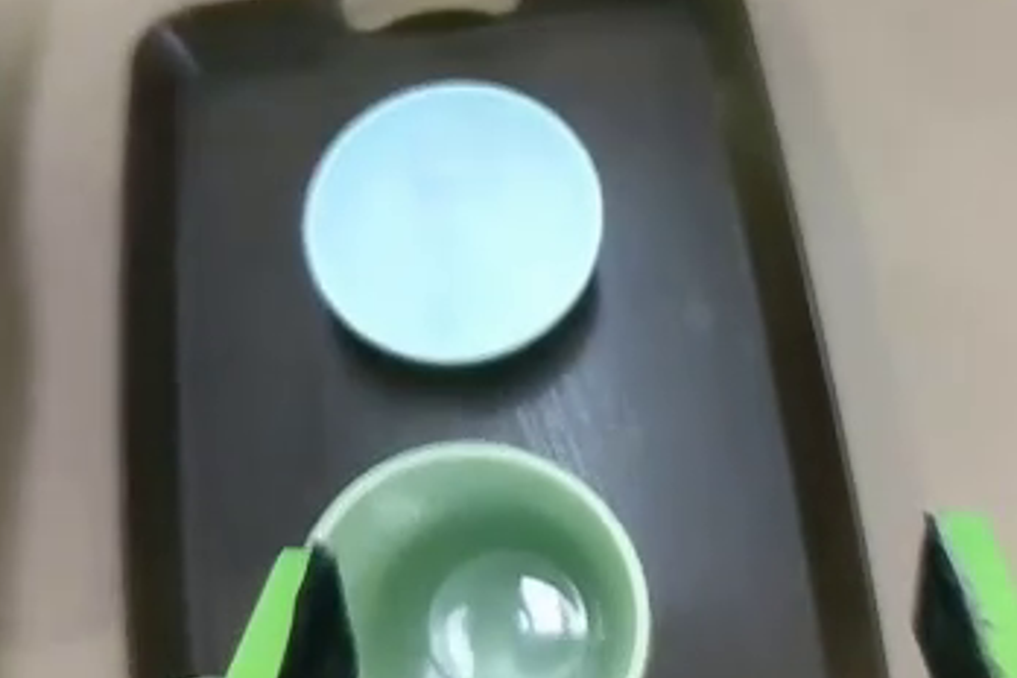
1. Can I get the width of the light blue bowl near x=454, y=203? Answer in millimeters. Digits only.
113
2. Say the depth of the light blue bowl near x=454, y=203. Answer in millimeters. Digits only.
404
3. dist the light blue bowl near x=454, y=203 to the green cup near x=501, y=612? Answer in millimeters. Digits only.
157
